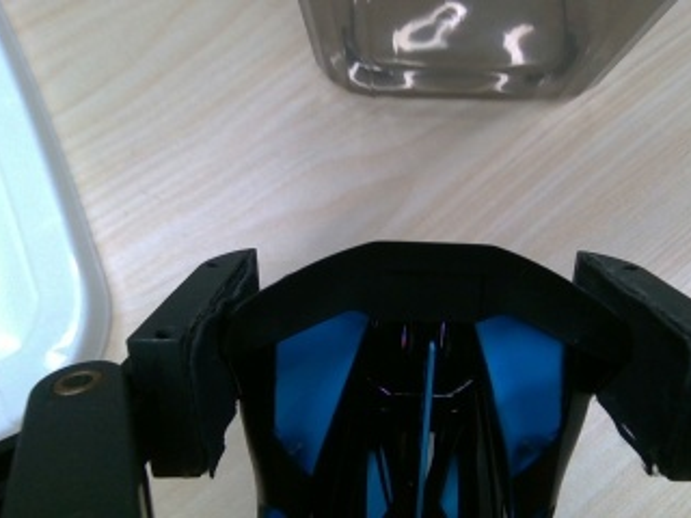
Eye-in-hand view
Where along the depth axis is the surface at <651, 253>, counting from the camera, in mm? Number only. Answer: 177
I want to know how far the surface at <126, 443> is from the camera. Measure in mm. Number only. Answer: 55
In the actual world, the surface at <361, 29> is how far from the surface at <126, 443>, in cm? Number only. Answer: 20.1
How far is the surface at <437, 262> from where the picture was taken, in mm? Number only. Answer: 70
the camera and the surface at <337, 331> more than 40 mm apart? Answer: Yes
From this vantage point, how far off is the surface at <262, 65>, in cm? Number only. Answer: 21.0
